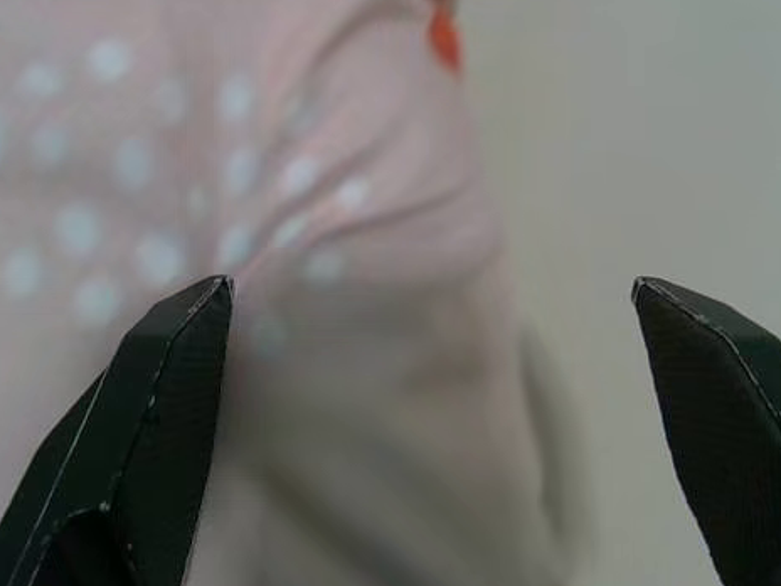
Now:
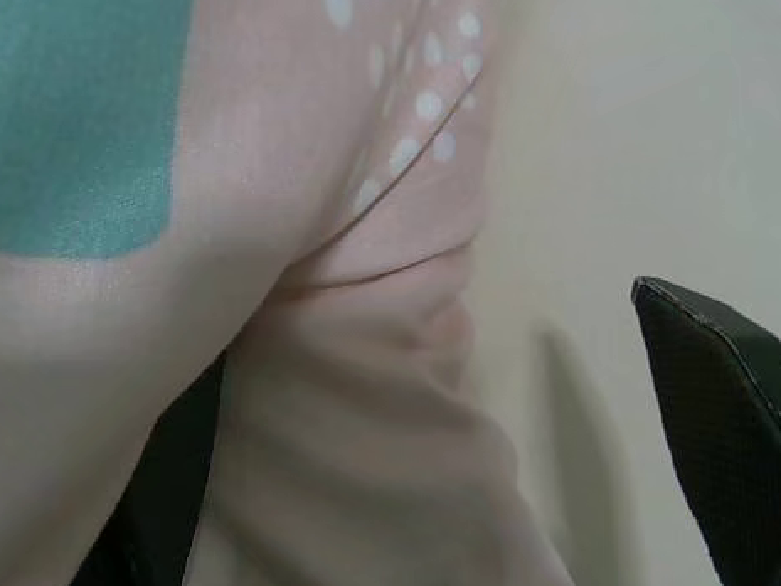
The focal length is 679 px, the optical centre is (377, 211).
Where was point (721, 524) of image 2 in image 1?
on the gripper
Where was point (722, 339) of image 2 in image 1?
on the gripper
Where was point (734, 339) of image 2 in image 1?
on the gripper
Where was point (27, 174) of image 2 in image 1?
out of view
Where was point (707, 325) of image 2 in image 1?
on the gripper
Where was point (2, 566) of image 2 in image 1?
out of view
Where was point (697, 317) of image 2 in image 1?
on the gripper
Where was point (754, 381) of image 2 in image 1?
on the gripper
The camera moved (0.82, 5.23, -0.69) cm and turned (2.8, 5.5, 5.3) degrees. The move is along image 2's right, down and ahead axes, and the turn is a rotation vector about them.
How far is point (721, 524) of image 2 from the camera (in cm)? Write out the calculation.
Match in image 1: it moves with the camera, so can't triangulate
Estimated depth ≈ 8.0 cm
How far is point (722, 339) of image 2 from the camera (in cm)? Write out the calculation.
Match in image 1: it moves with the camera, so can't triangulate
Estimated depth ≈ 8.4 cm
